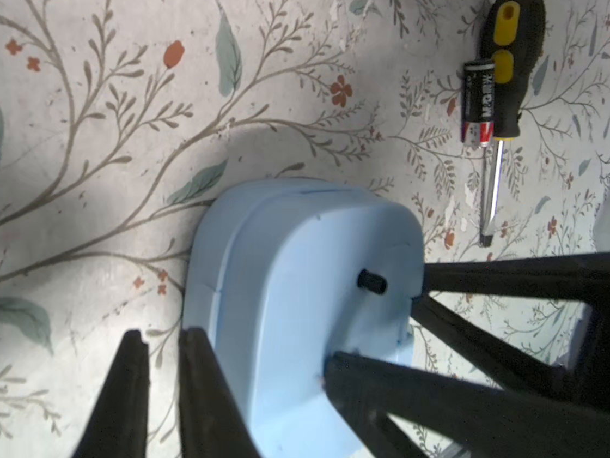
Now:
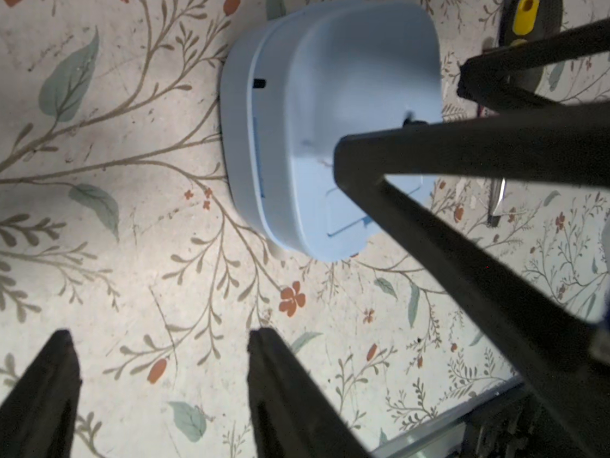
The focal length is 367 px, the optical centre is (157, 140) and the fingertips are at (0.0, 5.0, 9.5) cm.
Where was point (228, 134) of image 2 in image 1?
[182, 203]
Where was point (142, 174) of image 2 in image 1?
[76, 271]
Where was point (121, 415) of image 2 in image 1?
out of view
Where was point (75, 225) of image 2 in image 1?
out of view
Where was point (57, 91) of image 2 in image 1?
out of view
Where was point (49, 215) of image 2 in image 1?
out of view
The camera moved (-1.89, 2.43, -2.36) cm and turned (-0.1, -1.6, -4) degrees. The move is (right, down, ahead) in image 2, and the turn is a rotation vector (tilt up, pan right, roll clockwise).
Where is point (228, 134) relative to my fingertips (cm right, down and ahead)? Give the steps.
In image 1: (182, 203)
Lens distortion: small
Corrected for the turn = (182, 203) rotated by (0.1, 1.6, 4) degrees = (188, 204)
Shift in y = 204 - 134 = 70 px
Pixels from centre = 204 - 140 = 64 px
Depth = (focal length * move down - pixels from centre * move ahead) / shift = (367 * 2.43 - 64 * (-2.36)) / 70 = (891.81 - (-151.04)) / 70 = 1042.85 / 70 = 14.9 cm
Right of the camera = (x - centre x) * depth / focal length = (228 - 157) * 14.9 / 367 = 2.9 cm
Down from the camera = (y - centre y) * depth / focal length = (134 - 140) * 14.9 / 367 = -0.2 cm
From the fingertips = (right, down, depth) - fingertips = (2.9, -0.2, 14.9) - (0.0, 5.0, 9.5) = (2.9, -5.2, 5.4) cm
If I closed now, would that point be between the fingertips? no
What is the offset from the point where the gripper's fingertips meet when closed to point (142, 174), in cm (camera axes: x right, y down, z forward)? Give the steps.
In image 1: (76, 271)
Lens distortion: small
Corrected for the turn = (76, 271) rotated by (0.1, 1.6, 4) degrees = (78, 264)
Shift in y = 264 - 174 = 90 px
Pixels from centre = 264 - 140 = 124 px
Depth = (focal length * move down - pixels from centre * move ahead) / shift = (367 * 2.43 - 124 * (-2.36)) / 90 = (891.81 - (-292.64)) / 90 = 1184.45 / 90 = 13.2 cm
Right of the camera = (x - centre x) * depth / focal length = (142 - 157) * 13.2 / 367 = -0.5 cm
Down from the camera = (y - centre y) * depth / focal length = (174 - 140) * 13.2 / 367 = 1.2 cm
From the fingertips = (right, down, depth) - fingertips = (-0.5, 1.2, 13.2) - (0.0, 5.0, 9.5) = (-0.5, -3.8, 3.7) cm
If I closed now, would that point be between the fingertips? no
